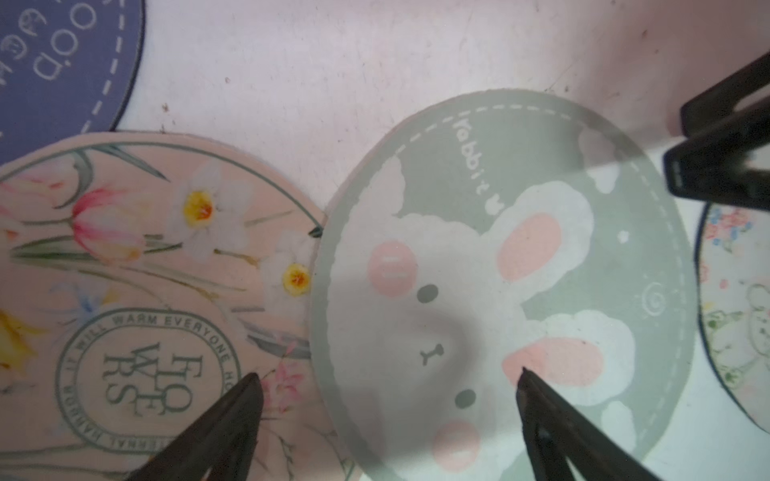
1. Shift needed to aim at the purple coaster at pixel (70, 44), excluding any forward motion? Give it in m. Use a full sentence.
To aim the arm at the purple coaster at pixel (70, 44), jog it 0.119 meters left and 0.103 meters up.
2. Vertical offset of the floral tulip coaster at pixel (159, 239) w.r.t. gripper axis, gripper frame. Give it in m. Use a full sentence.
In tool coordinates, the vertical delta from the gripper's pointing axis to the floral tulip coaster at pixel (159, 239) is 0.040 meters up.
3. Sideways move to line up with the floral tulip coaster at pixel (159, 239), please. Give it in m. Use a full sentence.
The lateral move that lines the hand up with the floral tulip coaster at pixel (159, 239) is 0.087 meters left.
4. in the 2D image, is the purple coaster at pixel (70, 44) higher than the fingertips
Yes.
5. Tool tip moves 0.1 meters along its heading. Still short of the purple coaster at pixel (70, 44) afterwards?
No
